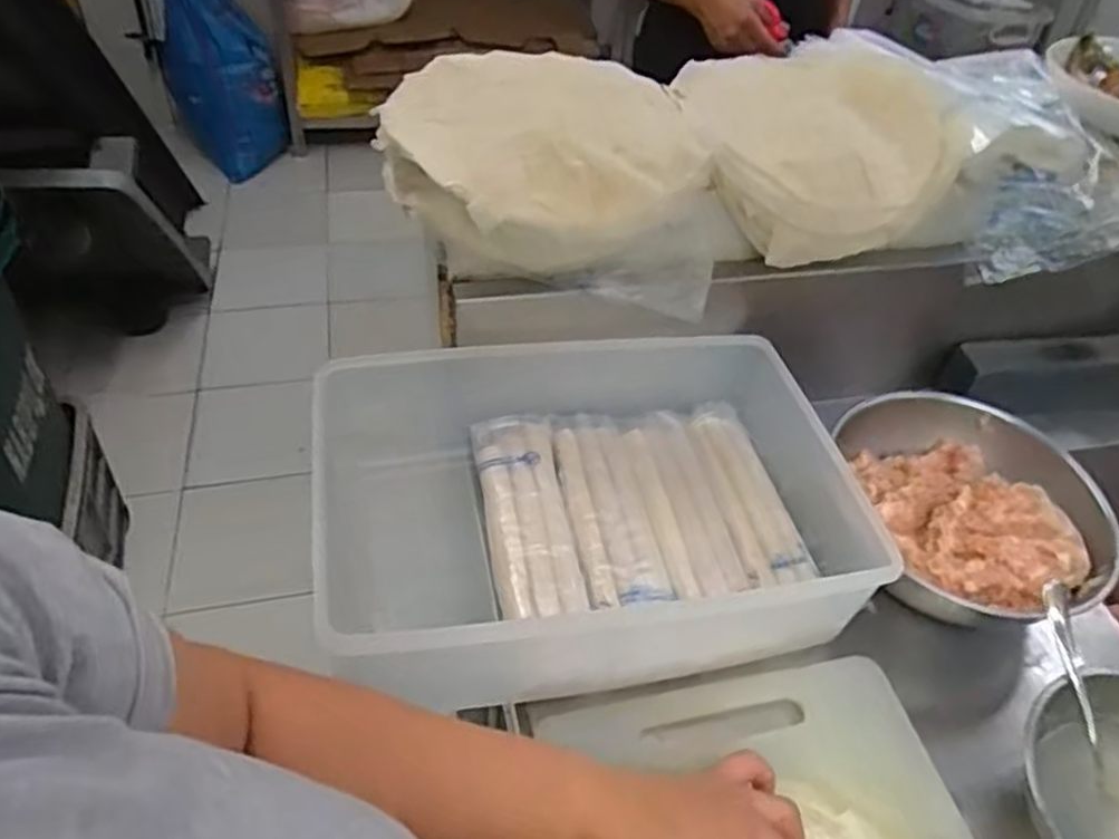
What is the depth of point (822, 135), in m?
0.665
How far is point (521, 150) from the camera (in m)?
0.595
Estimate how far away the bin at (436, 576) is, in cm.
61.2
